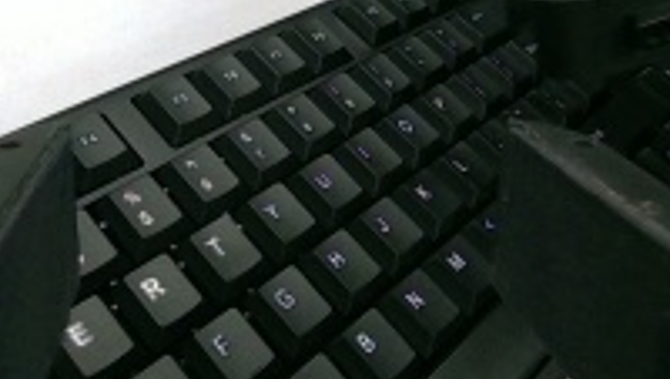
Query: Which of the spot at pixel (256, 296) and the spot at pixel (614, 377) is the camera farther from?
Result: spot at pixel (256, 296)
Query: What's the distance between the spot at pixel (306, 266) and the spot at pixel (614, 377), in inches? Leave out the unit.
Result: 3.9
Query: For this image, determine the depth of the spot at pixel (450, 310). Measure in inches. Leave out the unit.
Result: 7.3
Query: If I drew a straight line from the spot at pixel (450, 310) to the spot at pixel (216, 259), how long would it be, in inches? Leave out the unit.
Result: 2.3
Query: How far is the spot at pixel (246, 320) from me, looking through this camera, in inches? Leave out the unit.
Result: 6.5
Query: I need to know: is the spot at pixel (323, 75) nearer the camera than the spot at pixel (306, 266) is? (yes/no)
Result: No.
